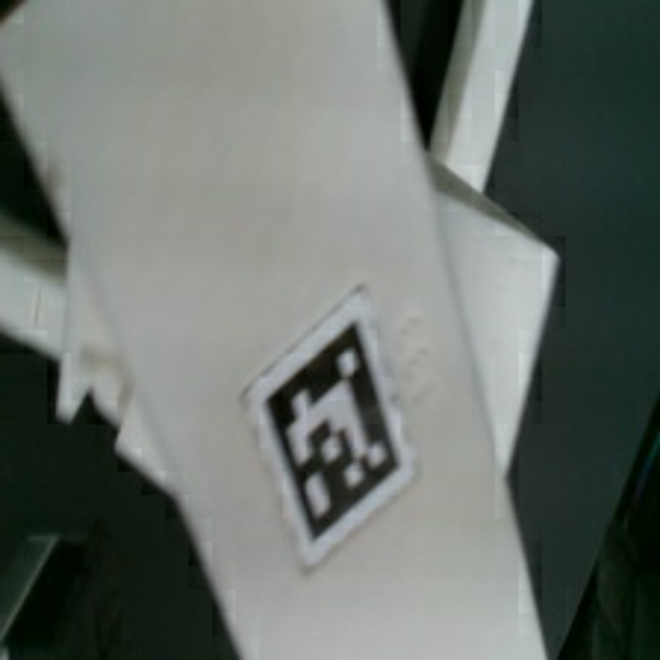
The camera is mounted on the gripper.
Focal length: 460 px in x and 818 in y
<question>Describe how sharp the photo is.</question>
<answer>Blurry and low resolution</answer>
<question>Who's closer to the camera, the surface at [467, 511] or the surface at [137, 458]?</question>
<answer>surface at [467, 511]</answer>
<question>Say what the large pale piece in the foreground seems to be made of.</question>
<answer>It seems to be made of smooth, off-white plastic.</answer>
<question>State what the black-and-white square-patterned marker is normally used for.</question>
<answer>Visual tracking or identification by a camera</answer>
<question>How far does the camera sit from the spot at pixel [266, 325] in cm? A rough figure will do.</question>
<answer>9</answer>
